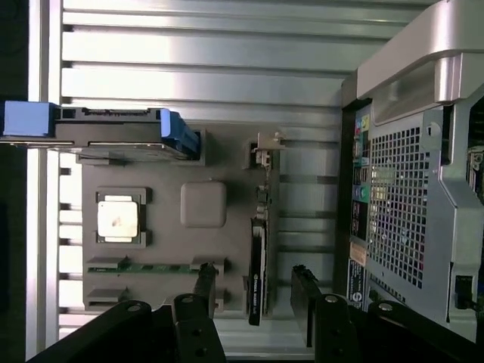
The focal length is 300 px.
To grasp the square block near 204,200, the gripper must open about 2.9 cm.
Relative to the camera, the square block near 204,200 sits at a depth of 19.0 cm.
